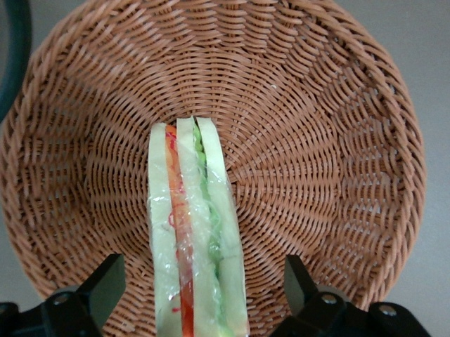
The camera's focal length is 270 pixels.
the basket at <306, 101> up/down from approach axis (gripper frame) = 99 mm up.
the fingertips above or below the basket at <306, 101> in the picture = Below.
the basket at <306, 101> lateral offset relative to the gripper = 76 mm to the right.
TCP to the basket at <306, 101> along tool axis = 71 mm.
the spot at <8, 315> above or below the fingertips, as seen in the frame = Below.
